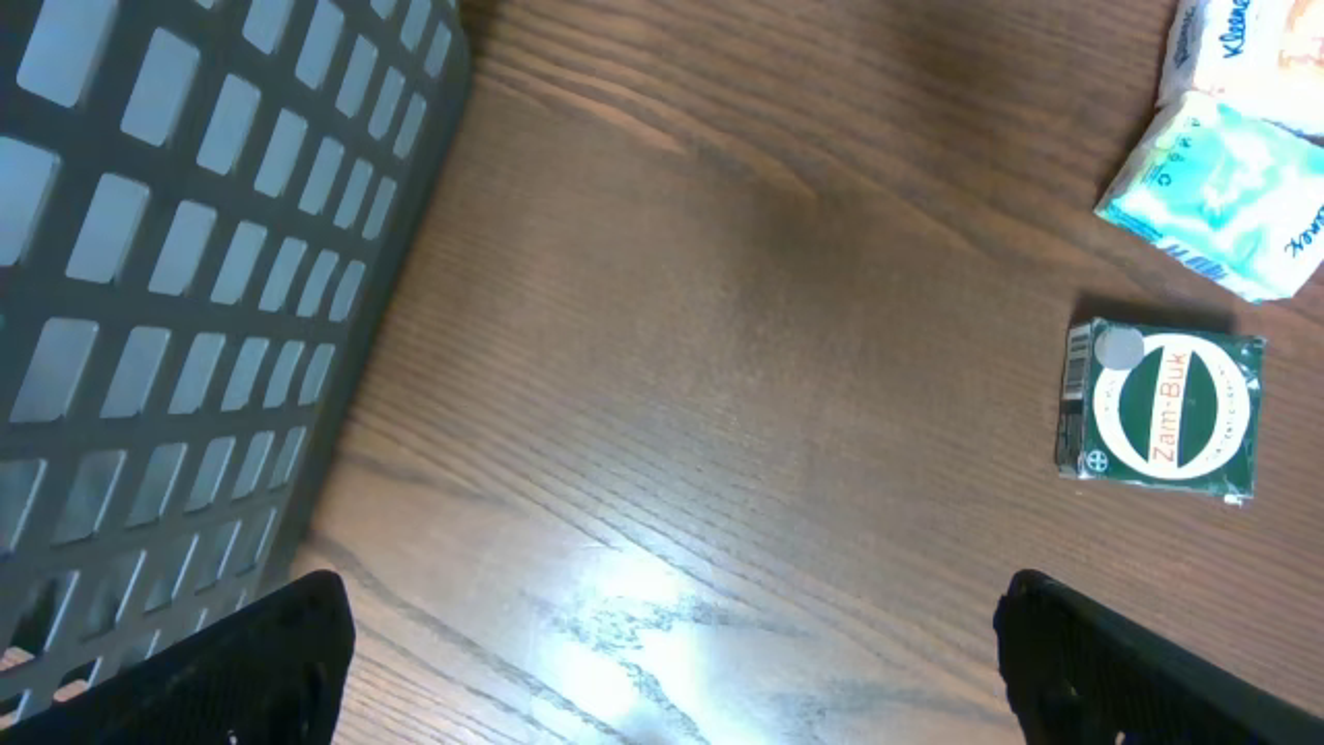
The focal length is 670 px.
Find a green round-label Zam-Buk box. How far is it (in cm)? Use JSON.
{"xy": [1161, 383], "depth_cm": 25.6}
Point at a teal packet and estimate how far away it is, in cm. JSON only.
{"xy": [1215, 193], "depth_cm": 25.5}
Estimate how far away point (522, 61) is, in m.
0.322
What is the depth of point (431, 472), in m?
0.317
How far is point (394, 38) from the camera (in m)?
0.240
